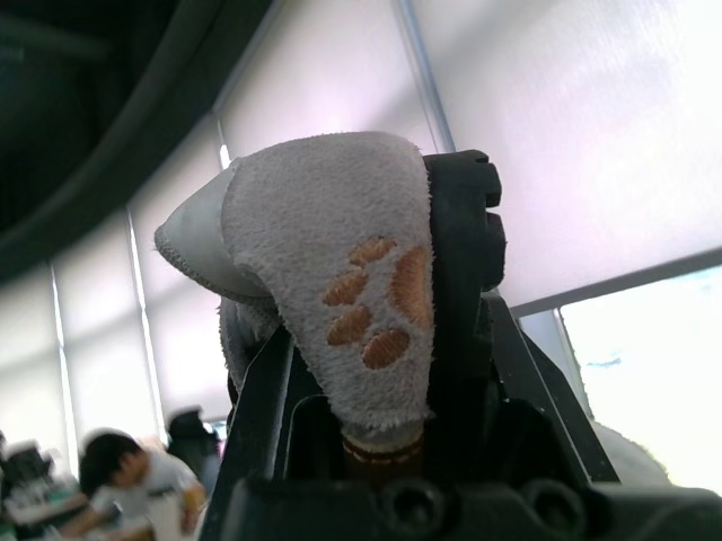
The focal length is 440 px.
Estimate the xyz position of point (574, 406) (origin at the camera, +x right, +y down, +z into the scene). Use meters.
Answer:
(0.033, 0.021, 0.066)

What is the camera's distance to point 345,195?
0.062 meters

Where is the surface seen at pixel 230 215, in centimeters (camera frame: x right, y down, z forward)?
(-2.0, -0.8, 6.7)

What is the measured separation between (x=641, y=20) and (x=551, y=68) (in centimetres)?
18.0

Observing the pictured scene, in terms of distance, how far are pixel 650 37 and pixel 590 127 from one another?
184 mm

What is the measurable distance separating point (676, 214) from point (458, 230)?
98.9 cm

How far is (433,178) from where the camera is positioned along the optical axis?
6.7cm

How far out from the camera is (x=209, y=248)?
77 mm

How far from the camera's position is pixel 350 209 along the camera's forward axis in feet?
0.200

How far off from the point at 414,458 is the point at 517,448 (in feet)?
0.051

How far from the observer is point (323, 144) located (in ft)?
0.227

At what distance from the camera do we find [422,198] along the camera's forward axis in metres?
0.063

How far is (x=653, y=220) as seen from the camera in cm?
87.7

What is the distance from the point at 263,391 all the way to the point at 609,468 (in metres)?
0.051

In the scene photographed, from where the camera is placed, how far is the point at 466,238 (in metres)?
0.064

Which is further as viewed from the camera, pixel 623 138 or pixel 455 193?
pixel 623 138

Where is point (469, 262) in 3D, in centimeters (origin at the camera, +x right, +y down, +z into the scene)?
(1.6, -0.1, 6.4)

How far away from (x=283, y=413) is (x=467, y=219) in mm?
40

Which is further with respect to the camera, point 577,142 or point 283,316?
point 577,142

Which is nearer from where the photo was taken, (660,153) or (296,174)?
(296,174)

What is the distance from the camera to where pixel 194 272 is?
0.087 m
